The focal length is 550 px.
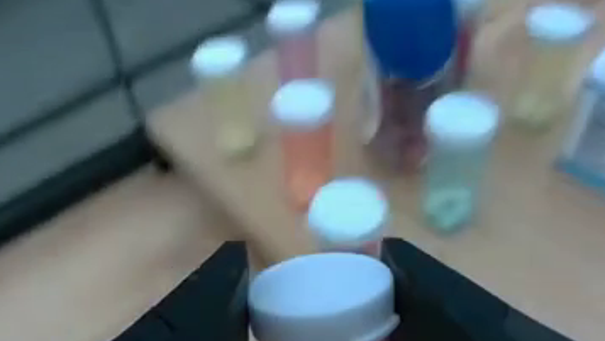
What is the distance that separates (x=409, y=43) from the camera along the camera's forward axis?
23.5 cm

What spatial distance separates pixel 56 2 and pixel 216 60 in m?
2.43

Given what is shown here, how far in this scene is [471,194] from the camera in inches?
9.77

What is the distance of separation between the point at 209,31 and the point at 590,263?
6.544 feet

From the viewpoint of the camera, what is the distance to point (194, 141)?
0.32 m

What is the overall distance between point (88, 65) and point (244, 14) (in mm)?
632

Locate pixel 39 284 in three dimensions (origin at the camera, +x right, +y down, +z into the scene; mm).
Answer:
(-152, 66, 305)

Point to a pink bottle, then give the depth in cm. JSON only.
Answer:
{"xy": [324, 328], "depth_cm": 9.1}

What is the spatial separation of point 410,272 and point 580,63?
392 millimetres

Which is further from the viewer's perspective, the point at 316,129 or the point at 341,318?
the point at 316,129

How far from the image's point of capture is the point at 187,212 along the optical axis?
339 millimetres

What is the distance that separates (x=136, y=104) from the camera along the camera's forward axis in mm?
1790

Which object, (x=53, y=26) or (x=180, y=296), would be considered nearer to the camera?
(x=180, y=296)

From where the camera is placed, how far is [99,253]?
31.9 cm

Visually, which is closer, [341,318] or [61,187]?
[341,318]

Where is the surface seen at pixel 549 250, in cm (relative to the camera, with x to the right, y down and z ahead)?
(10.9, 3.5, 25.1)

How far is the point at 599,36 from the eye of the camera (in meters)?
0.44

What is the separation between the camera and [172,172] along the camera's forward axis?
36.4cm
